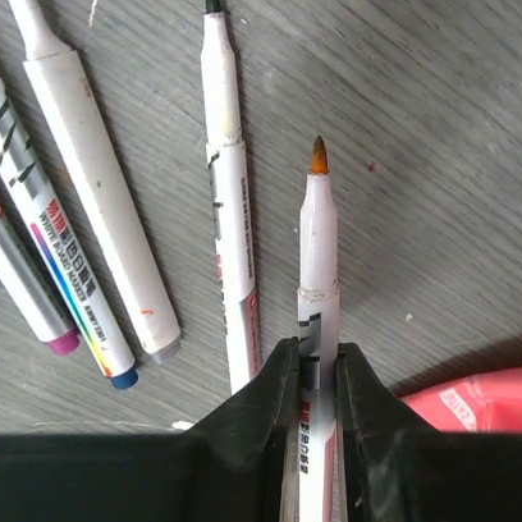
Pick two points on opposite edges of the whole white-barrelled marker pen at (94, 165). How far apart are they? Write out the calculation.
True size ≈ 1.2 cm
Opposite edges: (70, 176), (115, 157)
Apparent size = √((115 - 70)² + (176 - 157)²) = 49 px
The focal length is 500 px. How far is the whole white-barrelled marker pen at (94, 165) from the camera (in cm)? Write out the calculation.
Depth = focal length × true size / apparent size = 500 × 1.2 / 49 = 12.2 cm
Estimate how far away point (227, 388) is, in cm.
18.4
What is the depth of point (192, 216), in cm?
14.6
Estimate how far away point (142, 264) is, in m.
0.15
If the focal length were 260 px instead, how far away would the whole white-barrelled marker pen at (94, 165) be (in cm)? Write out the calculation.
Depth = focal length × true size / apparent size = 260 × 1.2 / 49 = 6.4 cm
